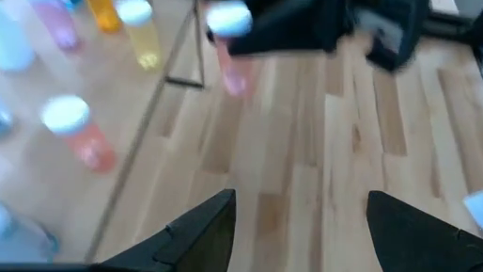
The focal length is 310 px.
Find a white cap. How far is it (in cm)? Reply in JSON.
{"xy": [66, 111], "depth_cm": 19.4}
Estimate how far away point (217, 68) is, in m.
0.519
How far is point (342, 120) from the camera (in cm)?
49.4
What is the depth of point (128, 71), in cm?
29.2
